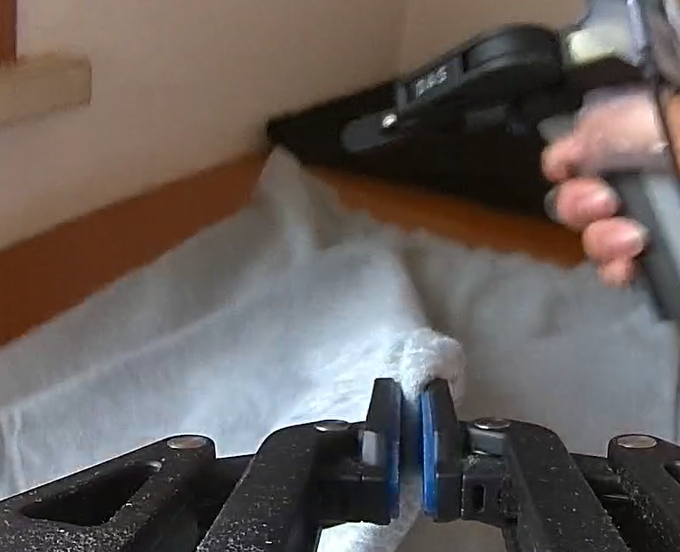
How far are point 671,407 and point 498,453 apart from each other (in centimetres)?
20.8

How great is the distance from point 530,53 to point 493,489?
0.658ft

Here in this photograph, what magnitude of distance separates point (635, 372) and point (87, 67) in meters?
0.337

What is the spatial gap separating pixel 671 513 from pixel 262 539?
0.048 m

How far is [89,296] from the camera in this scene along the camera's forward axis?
338 millimetres

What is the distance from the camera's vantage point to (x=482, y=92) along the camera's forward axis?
268 mm

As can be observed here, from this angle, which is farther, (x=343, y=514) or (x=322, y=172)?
(x=322, y=172)

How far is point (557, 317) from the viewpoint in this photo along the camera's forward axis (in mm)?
336

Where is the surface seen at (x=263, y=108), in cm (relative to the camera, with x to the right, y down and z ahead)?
(-7.2, -15.2, 59.0)

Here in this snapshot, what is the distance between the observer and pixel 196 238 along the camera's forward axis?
37.6 cm

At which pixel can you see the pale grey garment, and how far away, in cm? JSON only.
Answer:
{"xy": [219, 327], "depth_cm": 29.4}

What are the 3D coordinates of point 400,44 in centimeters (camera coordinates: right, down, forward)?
(7.4, -29.6, 80.6)

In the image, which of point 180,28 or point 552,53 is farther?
point 180,28

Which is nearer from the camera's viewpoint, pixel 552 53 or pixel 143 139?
pixel 552 53

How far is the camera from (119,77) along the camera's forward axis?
1.394 ft

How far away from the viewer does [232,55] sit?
53.0 centimetres

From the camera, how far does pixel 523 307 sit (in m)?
0.345

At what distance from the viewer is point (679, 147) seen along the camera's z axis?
0.240 meters
